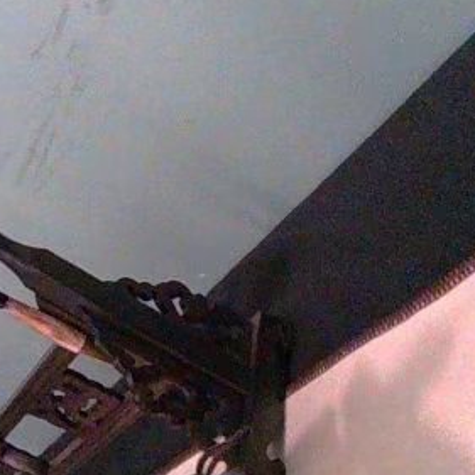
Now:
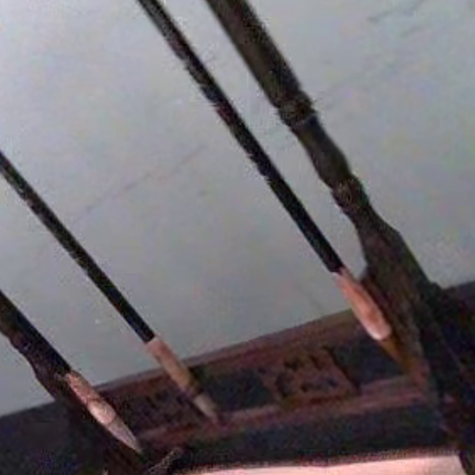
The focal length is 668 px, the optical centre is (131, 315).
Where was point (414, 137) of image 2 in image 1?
[132, 140]
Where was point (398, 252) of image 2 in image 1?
[47, 269]
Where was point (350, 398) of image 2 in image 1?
[121, 408]
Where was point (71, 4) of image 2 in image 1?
out of view
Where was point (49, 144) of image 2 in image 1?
out of view
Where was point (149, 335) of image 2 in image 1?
out of view
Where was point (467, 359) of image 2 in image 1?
[177, 337]
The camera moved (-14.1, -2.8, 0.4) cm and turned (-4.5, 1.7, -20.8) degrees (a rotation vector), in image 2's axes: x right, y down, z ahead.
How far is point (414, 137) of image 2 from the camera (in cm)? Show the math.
Same point in image 1: (132, 140)
Lens distortion: small
With the camera's turn undone = (132, 140) rotated by (4.5, -1.7, 20.8) degrees = (185, 93)
Parallax in x = 185 - 414 = -229 px
Pixels from centre = 185 - 131 = 54 px
Depth = (focal length × move right - pixels from centre × move ahead) / parallax = (668 × (-14.1) - 54 × 0.4) / (-229) = (-9418.8 - 21.6) / (-229) = -9440.4 / (-229) = 41.2 cm
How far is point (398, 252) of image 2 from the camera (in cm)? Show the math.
Same point in image 1: (47, 269)
Lens distortion: small
With the camera's turn undone = (47, 269) rotated by (4.5, -1.7, 20.8) degrees = (58, 186)
Parallax in x = 58 - 398 = -340 px
Pixels from centre = 58 - 131 = -73 px
Depth = (focal length × move right - pixels from centre × move ahead) / parallax = (668 × (-14.1) - (-73) × 0.4) / (-340) = (-9418.8 - (-29.2)) / (-340) = -9389.6 / (-340) = 27.6 cm
